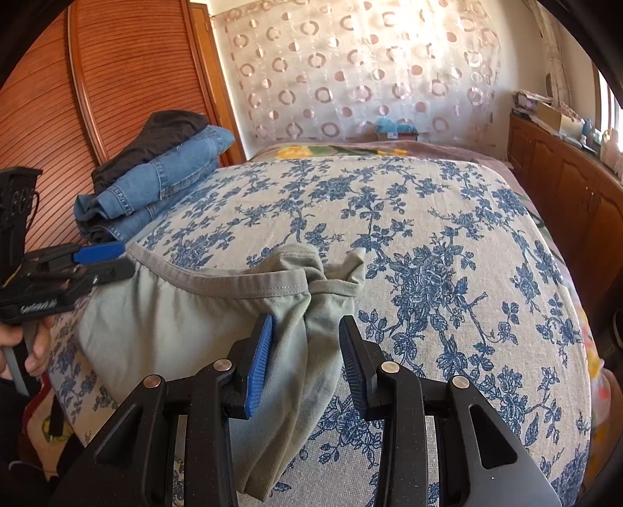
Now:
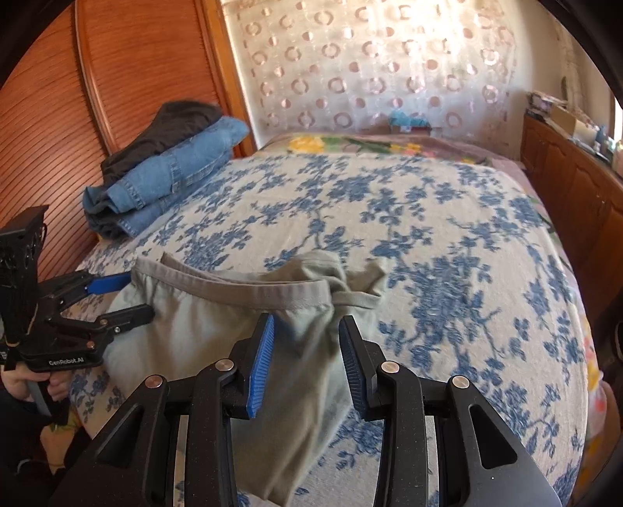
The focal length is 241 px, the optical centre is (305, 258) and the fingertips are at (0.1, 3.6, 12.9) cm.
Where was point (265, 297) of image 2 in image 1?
[244, 287]
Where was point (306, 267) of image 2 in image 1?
[284, 259]
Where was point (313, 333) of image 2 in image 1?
[291, 320]
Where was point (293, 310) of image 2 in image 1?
[271, 298]
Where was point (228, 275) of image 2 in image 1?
[211, 272]
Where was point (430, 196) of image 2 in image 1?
[411, 191]
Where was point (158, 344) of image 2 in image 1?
[143, 340]
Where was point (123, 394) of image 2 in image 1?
[109, 392]
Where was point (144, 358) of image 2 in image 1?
[129, 352]
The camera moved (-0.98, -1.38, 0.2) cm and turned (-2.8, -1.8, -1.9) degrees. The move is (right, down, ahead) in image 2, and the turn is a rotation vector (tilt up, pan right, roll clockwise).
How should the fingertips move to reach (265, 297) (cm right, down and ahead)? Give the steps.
Match in image 1: (244, 287)
Lens distortion: small
With the camera's turn undone = (244, 287) rotated by (2.8, 1.8, 1.9) degrees = (252, 273)
Parallax in y = 273 - 297 = -24 px
Pixels from centre = 273 - 258 = 15 px
Depth = (focal length × move down - pixels from centre × move ahead) / parallax = (241 × (-1.38) - 15 × 0.2) / (-24) = (-332.58 - 3) / (-24) = -335.58 / (-24) = 14.0 cm
Right of the camera = (x - centre x) × depth / focal length = (265 - 305) × 14.0 / 241 = -2.3 cm
Down from the camera = (y - centre y) × depth / focal length = (297 - 258) × 14.0 / 241 = 2.3 cm
Offset = (right, down, depth) - fingertips = (-2.3, 2.3, 14.0) - (0.1, 3.6, 12.9) = (-2.4, -1.3, 1.1) cm
If I closed now, would that point be between the fingertips? maybe
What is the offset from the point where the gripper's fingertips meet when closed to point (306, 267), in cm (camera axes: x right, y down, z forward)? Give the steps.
Match in image 1: (284, 259)
Lens distortion: small
With the camera's turn undone = (284, 259) rotated by (2.8, 1.8, 1.9) degrees = (292, 247)
Parallax in y = 247 - 267 = -20 px
Pixels from centre = 247 - 258 = -11 px
Depth = (focal length × move down - pixels from centre × move ahead) / parallax = (241 × (-1.38) - (-11) × 0.2) / (-20) = (-332.58 - (-2.2)) / (-20) = -330.38 / (-20) = 16.5 cm
Right of the camera = (x - centre x) × depth / focal length = (306 - 305) × 16.5 / 241 = 0.1 cm
Down from the camera = (y - centre y) × depth / focal length = (267 - 258) × 16.5 / 241 = 0.6 cm
Offset = (right, down, depth) - fingertips = (0.1, 0.6, 16.5) - (0.1, 3.6, 12.9) = (0.0, -3.0, 3.6) cm
If I closed now, would that point be between the fingertips? no
